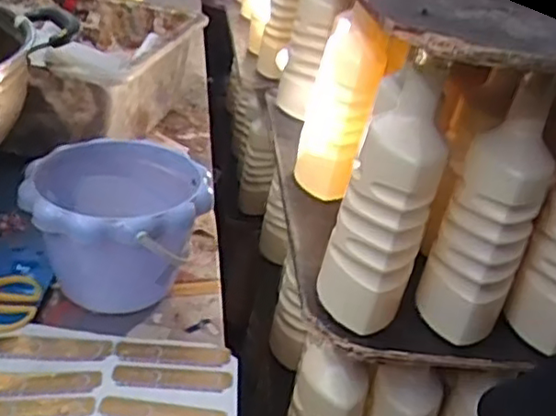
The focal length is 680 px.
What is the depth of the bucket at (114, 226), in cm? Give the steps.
Edge pixels: (16, 202), (214, 202)
Real size ≈ 17.7 cm
Size in pixels = 214 - 16 = 198 px
Distance from the camera = focal length · real size / size in pixels = 680 · 17.7 / 198 = 60.8 cm
